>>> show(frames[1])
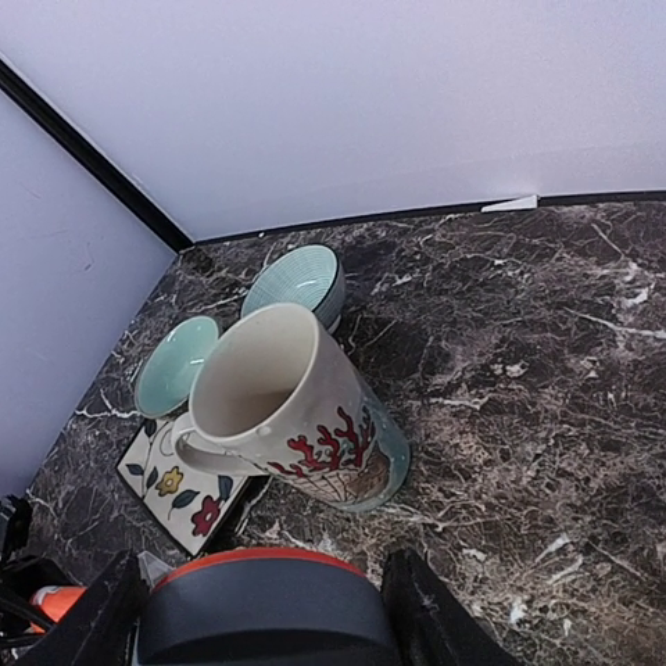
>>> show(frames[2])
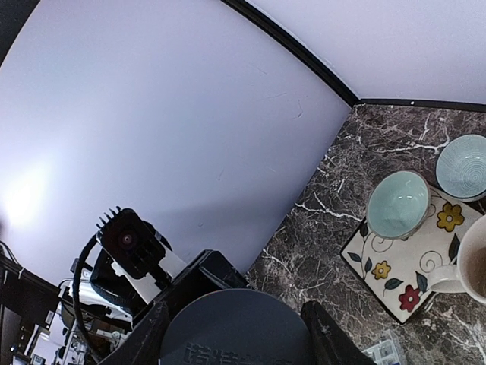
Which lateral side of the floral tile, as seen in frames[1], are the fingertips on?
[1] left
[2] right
2
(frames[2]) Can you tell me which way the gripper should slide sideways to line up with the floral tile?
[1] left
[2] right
2
